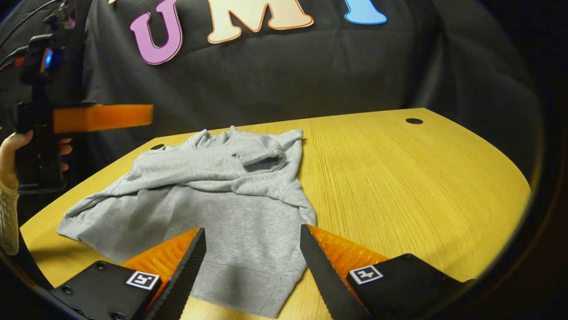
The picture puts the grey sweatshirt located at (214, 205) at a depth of 28.5 centimeters.
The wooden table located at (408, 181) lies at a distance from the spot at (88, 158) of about 126.3 centimeters.
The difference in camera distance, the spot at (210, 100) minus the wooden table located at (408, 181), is 39.7 centimeters.
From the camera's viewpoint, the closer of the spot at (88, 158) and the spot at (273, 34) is the spot at (273, 34).
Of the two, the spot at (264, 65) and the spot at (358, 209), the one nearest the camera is the spot at (358, 209).
